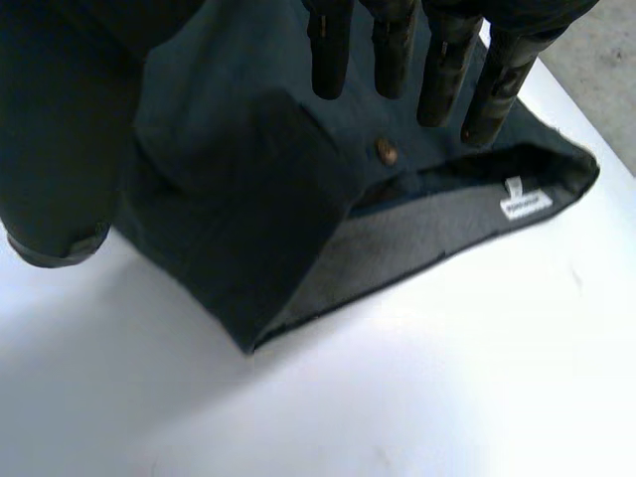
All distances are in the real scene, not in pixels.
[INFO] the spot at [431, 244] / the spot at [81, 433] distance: 0.209 m
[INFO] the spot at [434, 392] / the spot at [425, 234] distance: 0.101 m
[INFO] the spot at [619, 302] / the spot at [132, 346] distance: 0.402 m
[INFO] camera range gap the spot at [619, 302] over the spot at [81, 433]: 0.217 m
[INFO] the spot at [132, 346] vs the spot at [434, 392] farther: the spot at [434, 392]
